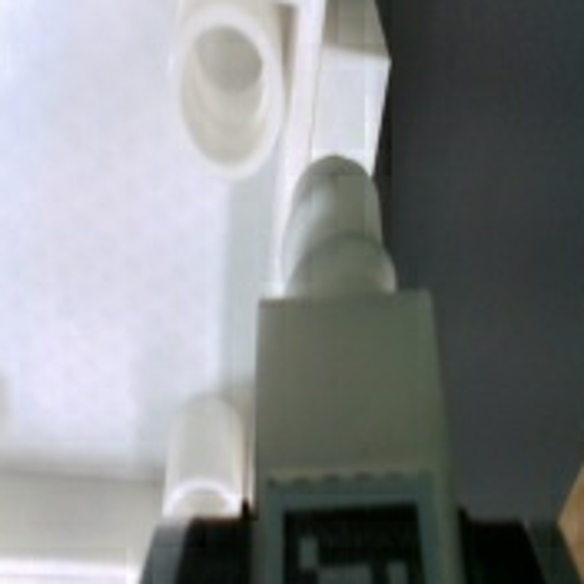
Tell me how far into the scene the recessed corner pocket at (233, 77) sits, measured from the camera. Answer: About 0.176 m.
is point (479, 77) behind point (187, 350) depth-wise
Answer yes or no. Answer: No.
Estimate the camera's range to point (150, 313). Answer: About 0.215 m.
